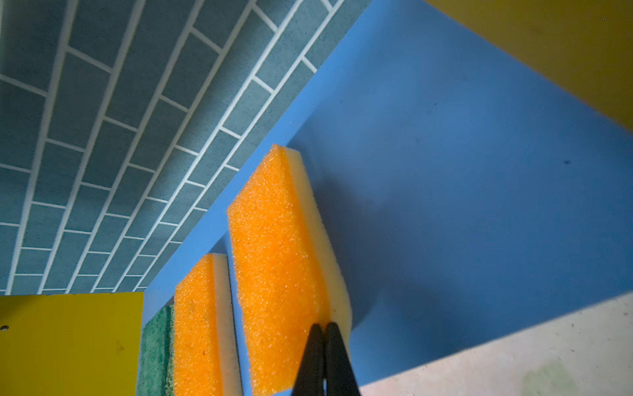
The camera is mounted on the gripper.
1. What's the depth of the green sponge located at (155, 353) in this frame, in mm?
About 238 millimeters from the camera.
